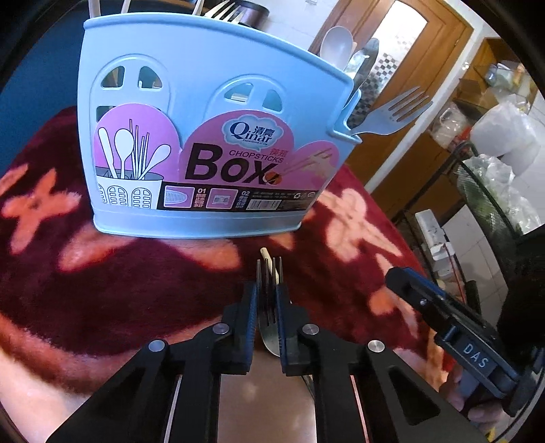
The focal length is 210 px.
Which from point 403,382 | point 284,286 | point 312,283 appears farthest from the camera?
point 312,283

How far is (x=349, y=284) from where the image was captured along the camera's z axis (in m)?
0.178

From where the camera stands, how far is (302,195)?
0.538ft

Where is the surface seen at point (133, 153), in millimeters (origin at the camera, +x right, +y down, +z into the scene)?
(-69, -41, 86)

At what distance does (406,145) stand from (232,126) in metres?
1.581

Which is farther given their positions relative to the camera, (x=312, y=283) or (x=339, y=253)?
(x=339, y=253)

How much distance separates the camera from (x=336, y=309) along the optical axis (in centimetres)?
15.3

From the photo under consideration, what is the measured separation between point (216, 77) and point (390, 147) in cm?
159.2

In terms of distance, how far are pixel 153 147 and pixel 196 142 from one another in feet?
0.075

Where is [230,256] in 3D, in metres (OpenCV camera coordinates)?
(-0.027, 0.016, 0.150)

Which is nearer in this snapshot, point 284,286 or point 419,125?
point 284,286

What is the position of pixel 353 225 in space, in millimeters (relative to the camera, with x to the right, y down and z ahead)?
(106, -9, 249)

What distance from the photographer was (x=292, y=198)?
0.162 meters

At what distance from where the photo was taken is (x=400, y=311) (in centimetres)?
18.0

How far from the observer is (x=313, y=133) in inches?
4.47

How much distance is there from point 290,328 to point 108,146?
0.404 ft

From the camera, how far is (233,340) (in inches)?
2.84

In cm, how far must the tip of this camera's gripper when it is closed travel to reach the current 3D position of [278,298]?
2.9

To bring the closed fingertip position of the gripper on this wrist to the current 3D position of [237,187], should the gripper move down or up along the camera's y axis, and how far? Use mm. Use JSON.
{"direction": "up", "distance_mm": 64}

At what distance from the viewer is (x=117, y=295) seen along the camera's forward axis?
0.319 ft

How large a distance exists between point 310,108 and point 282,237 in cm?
11.6

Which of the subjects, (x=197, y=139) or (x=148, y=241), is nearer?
(x=197, y=139)

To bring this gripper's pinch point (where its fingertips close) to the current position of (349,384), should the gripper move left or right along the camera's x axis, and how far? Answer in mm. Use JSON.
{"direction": "right", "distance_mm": 23}

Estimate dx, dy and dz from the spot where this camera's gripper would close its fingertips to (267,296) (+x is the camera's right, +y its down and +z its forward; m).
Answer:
(0.000, 0.001, -0.015)

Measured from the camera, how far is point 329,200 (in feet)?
0.862

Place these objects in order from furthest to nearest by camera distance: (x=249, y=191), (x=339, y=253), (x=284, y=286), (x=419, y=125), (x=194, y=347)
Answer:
(x=419, y=125), (x=339, y=253), (x=249, y=191), (x=284, y=286), (x=194, y=347)

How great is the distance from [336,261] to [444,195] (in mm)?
887
